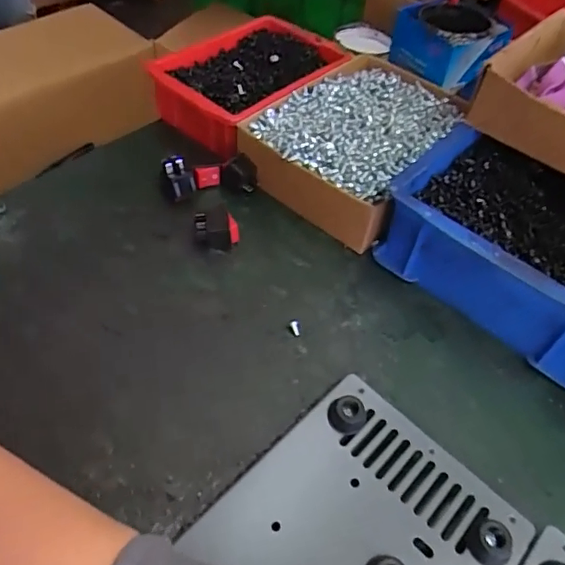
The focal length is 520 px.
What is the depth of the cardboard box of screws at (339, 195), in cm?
52.5
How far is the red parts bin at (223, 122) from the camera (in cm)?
57.5
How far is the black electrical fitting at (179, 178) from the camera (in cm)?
48.7
